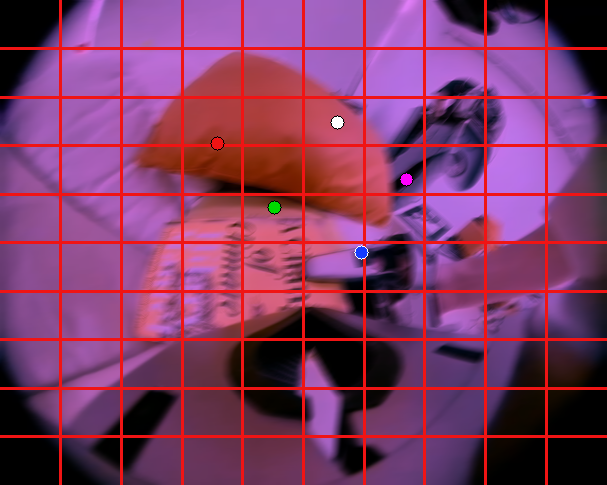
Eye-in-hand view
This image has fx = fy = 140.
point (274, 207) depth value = 11.4 inches.
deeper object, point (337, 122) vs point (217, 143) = Point (337, 122).
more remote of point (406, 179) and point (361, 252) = Point (406, 179).
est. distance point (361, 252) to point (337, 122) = 10.1 inches.
